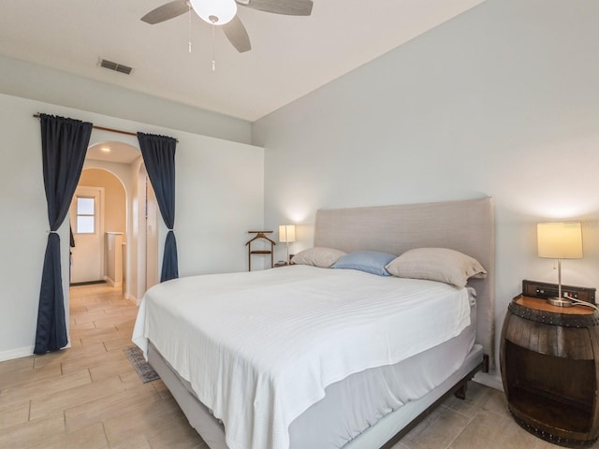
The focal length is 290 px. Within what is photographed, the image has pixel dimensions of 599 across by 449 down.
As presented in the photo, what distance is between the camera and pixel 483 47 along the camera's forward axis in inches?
97.8

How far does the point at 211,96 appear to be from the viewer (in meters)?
4.33

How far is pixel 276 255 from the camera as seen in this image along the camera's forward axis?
192 inches

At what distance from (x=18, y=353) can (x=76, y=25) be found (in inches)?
128

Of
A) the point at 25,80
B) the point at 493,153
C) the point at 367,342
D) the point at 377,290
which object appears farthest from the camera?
the point at 25,80

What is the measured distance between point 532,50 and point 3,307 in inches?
204

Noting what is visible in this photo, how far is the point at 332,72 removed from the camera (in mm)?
3643

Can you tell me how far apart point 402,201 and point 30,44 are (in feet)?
13.9

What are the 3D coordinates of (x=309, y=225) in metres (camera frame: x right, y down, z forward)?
(0.14, 0.02, 4.24)

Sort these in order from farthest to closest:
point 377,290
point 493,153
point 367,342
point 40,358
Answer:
1. point 40,358
2. point 493,153
3. point 377,290
4. point 367,342

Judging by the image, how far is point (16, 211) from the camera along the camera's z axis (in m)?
2.97

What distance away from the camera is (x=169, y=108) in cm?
446

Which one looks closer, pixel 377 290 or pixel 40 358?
pixel 377 290

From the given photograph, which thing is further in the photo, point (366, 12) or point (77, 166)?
point (77, 166)

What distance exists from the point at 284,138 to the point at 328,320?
3.79m

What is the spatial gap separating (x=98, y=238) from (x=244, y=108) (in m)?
4.68

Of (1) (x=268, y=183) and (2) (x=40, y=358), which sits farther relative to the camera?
(1) (x=268, y=183)

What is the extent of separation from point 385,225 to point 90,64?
3883 millimetres

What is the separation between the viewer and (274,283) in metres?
2.37

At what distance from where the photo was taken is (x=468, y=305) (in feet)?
7.22

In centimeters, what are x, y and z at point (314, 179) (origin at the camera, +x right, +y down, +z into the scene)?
(21, -64, 416)

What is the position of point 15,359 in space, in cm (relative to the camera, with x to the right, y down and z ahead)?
(-278, 132, 286)

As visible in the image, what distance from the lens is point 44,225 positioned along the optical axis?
309 centimetres
